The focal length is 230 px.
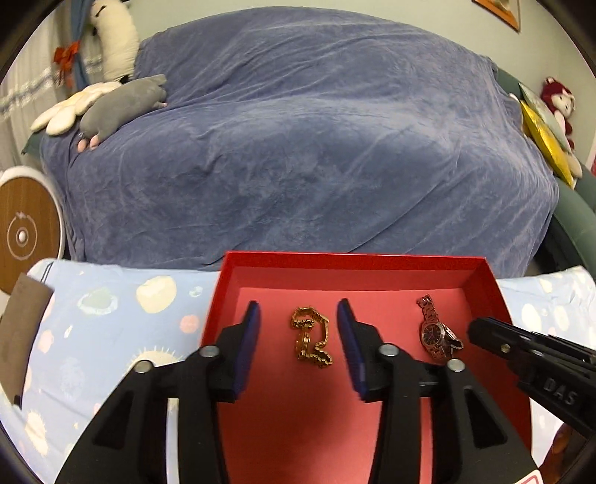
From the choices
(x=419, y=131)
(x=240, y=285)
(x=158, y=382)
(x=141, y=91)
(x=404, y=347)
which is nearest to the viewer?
(x=158, y=382)

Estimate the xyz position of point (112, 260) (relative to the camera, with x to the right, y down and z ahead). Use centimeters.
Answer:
(-74.5, 4.1, 70.0)

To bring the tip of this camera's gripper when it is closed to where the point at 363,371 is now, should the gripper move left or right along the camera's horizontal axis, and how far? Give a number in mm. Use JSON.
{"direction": "right", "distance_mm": 23}

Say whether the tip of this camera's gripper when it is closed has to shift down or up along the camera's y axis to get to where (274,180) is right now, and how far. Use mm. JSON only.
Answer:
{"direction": "up", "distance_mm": 213}

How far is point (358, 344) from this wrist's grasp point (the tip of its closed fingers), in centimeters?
5.2

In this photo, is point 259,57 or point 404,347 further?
point 259,57

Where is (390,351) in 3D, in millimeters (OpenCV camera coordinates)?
(34, 37, 75)

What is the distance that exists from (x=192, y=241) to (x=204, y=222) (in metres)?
0.087

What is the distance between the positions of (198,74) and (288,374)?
1.171m

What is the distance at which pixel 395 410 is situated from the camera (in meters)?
0.048

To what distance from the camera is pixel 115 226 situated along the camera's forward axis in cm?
64.1

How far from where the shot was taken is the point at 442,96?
0.683m

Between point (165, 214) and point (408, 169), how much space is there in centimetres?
71.8

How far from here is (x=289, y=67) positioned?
2.215 feet

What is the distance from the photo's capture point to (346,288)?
0.665 feet

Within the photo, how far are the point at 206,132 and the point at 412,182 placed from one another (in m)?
0.569

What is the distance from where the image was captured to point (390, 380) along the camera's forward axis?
0.208ft

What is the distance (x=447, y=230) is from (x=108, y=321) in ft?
2.602

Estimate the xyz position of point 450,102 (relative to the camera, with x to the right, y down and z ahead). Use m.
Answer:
(0.651, -0.637, 0.677)

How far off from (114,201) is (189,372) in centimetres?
81.9

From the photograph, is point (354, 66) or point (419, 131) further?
point (354, 66)

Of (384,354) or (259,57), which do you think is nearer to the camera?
(384,354)

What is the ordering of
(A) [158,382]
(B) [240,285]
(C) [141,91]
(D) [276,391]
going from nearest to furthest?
(A) [158,382], (D) [276,391], (B) [240,285], (C) [141,91]

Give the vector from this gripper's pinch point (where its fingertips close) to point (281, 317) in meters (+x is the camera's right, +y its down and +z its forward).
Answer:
(-0.015, 0.022, 0.059)

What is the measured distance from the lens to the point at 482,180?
52.3cm

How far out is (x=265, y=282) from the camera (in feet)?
0.657

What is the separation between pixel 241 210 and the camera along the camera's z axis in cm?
61.8
